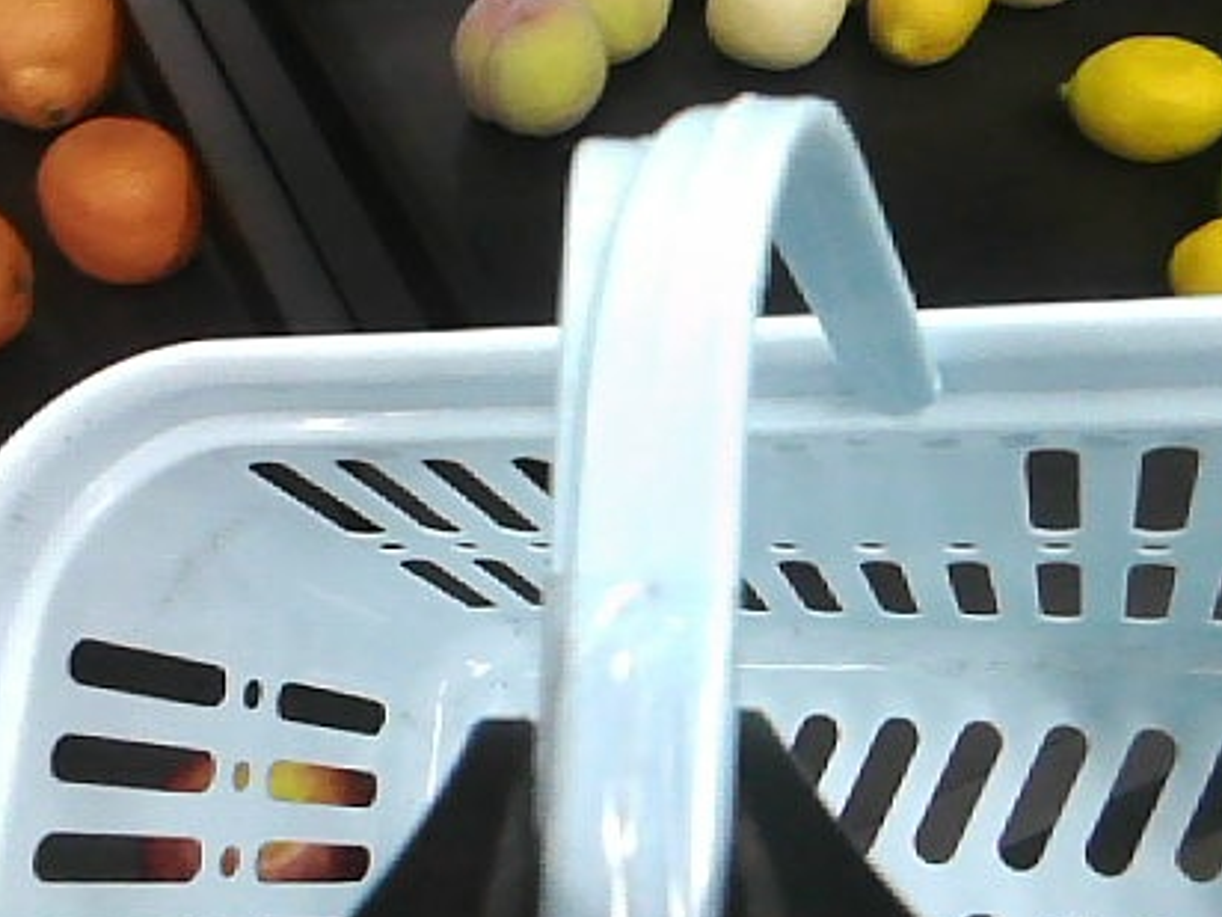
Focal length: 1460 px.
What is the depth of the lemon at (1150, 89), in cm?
75.4
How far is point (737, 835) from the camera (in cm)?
10.0
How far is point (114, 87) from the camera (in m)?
0.766
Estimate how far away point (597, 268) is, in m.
0.114
